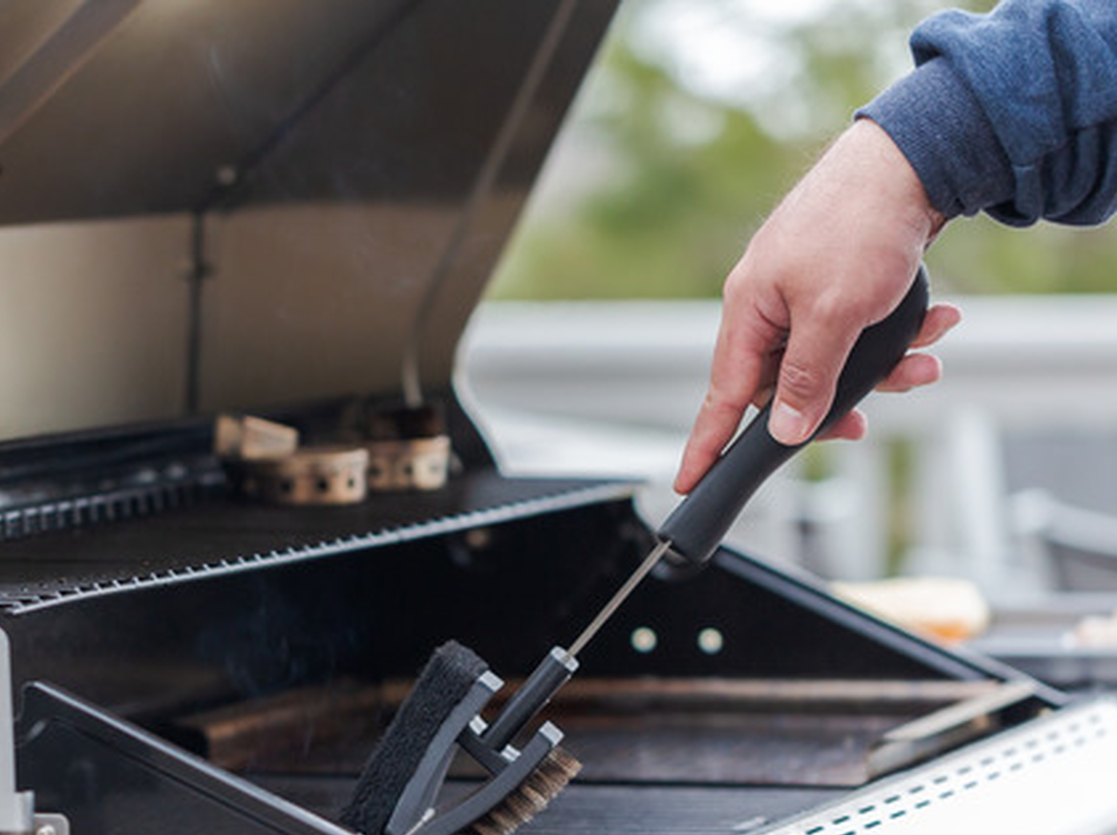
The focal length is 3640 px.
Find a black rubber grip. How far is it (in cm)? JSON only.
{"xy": [773, 454], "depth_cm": 186.6}
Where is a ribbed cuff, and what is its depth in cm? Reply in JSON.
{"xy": [945, 139], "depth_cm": 187.0}
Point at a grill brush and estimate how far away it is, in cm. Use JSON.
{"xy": [473, 685], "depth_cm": 178.8}
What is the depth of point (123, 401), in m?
2.183
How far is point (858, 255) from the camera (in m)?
1.842
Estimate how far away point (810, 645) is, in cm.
222.0
